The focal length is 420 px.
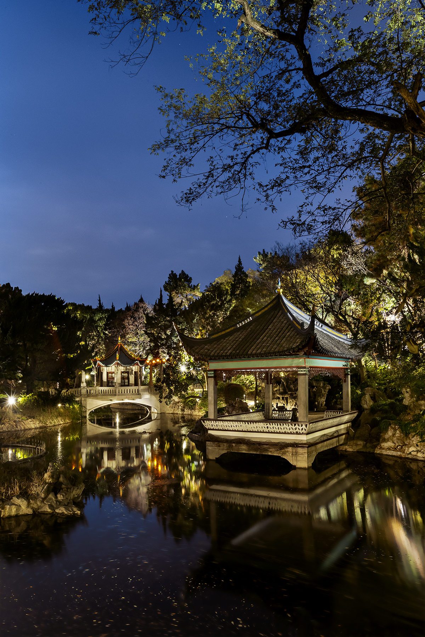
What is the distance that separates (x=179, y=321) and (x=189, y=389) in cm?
586

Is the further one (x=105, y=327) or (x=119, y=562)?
(x=105, y=327)

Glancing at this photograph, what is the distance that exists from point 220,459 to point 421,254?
32.6 feet

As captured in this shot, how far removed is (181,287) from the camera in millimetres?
33125

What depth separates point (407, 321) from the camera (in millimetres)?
11930

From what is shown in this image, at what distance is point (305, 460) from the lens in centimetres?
1306

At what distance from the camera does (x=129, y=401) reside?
29609 mm

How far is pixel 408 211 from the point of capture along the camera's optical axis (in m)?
7.93

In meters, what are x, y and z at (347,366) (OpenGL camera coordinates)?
(5.61, -2.00, -17.28)

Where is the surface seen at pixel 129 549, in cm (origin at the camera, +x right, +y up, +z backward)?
(-156, -432, -782)

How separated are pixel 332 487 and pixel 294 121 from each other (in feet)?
31.3

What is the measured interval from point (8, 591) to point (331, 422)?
11.6 m

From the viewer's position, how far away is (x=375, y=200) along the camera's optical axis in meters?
11.3

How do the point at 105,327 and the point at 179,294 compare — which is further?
the point at 105,327

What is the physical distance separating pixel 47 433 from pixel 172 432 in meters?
7.11

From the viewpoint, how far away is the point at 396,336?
12.1 metres

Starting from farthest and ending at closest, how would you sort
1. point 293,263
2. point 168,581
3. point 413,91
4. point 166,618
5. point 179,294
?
1. point 179,294
2. point 293,263
3. point 168,581
4. point 166,618
5. point 413,91

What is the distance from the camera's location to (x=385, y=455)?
50.8 ft

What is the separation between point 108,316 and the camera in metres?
48.8

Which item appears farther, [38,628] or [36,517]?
[36,517]

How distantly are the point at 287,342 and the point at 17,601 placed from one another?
9809mm

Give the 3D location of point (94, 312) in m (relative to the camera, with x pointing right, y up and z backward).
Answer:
(-12.89, 0.64, -45.69)

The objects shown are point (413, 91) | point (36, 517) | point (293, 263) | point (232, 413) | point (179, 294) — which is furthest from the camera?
point (179, 294)
